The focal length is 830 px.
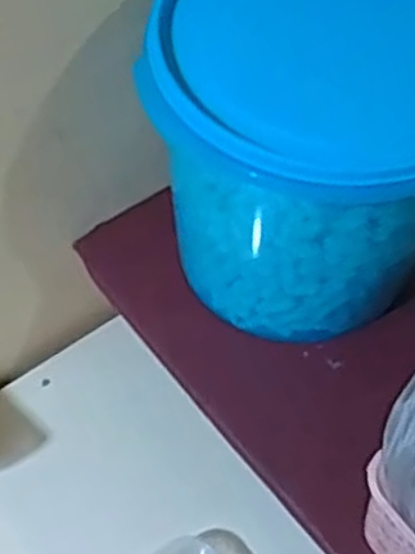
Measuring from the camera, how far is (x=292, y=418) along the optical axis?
55.0 centimetres

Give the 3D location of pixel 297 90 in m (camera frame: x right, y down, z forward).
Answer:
(0.050, -0.104, 0.502)

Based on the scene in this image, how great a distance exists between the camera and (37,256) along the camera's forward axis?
2.022 ft

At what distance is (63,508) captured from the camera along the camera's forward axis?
63.5 centimetres

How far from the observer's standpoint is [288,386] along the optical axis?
1.870 feet

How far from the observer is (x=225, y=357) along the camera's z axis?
0.589 meters

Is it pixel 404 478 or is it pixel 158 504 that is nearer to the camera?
pixel 404 478

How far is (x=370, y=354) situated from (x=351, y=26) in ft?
0.686

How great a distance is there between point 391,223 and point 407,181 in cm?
2.8

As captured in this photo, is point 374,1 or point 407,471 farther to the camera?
point 374,1

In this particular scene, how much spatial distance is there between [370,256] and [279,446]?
0.440 feet

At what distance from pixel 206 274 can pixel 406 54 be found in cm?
18.8

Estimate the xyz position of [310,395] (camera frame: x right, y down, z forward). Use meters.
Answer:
(0.069, 0.081, 0.560)

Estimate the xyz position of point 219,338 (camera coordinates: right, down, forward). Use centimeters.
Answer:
(0.8, 4.5, 59.9)

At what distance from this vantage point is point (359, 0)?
0.522 metres

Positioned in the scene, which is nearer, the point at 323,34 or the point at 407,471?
the point at 407,471

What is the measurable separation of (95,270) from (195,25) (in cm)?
20.3

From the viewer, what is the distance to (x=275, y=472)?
53.0cm

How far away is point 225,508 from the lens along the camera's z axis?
630 mm

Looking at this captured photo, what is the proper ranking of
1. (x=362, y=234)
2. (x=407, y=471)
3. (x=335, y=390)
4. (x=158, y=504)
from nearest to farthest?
(x=407, y=471) → (x=362, y=234) → (x=335, y=390) → (x=158, y=504)

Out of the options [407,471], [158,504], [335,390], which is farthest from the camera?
[158,504]

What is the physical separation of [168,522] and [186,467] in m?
0.047

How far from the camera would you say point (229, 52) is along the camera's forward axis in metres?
0.503
